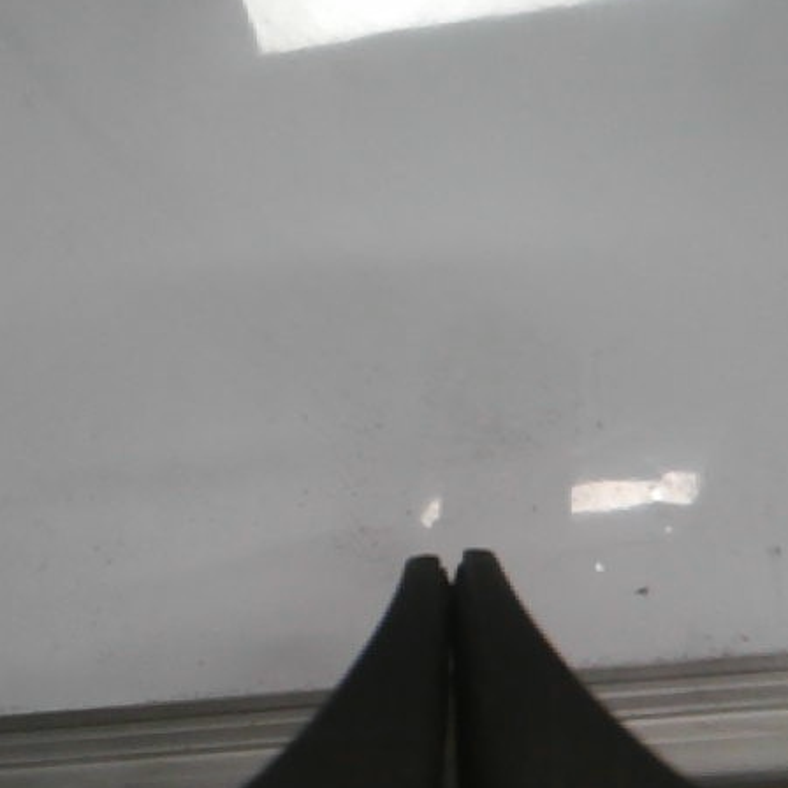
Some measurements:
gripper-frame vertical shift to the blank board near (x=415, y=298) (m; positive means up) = 0.03
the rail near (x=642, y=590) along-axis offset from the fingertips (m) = 0.03
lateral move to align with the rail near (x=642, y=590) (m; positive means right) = 0.03
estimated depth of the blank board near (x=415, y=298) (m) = 0.16
